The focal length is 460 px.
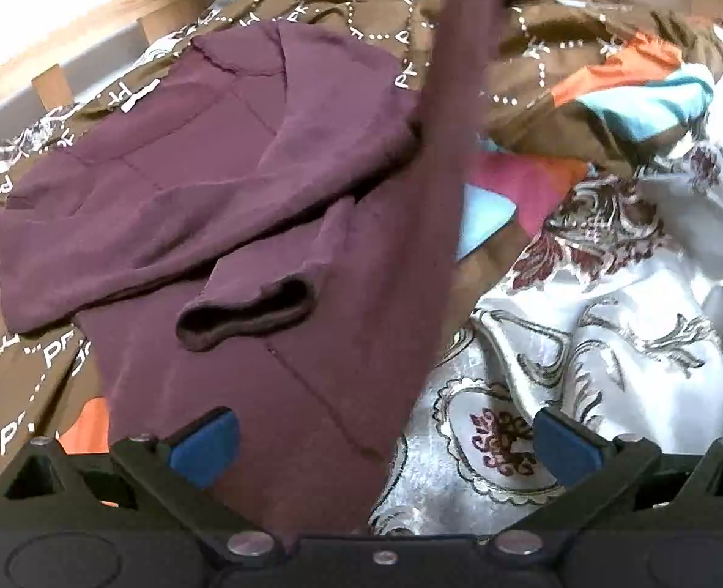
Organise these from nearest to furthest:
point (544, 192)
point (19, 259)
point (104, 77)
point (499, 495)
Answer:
point (499, 495) < point (544, 192) < point (19, 259) < point (104, 77)

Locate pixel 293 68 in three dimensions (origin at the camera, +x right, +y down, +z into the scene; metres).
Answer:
(-0.077, -0.248, 0.457)

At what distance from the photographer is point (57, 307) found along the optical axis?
0.293 metres

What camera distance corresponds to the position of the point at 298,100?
428 millimetres

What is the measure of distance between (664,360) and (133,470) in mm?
225

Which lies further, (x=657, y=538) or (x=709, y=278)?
(x=709, y=278)

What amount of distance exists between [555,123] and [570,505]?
32.4cm

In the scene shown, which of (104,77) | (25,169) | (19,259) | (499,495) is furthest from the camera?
(104,77)

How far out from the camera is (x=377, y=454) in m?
0.192

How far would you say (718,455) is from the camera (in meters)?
0.069

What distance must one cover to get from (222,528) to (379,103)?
1.310 feet

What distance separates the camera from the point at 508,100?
0.367 metres

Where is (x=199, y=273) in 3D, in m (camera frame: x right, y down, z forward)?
(-0.110, -0.014, 0.297)

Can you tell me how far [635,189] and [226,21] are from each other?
522 mm

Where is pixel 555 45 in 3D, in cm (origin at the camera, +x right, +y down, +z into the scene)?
(18.8, -24.7, 37.4)

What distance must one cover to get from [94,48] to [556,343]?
72.8 centimetres

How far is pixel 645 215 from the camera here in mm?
284

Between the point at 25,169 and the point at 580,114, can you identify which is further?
the point at 25,169

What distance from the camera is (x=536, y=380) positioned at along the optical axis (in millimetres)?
218

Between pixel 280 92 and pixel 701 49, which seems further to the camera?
pixel 280 92

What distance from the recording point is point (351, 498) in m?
0.181

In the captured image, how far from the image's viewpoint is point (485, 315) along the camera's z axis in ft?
0.855

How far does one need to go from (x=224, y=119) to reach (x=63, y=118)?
0.974 feet
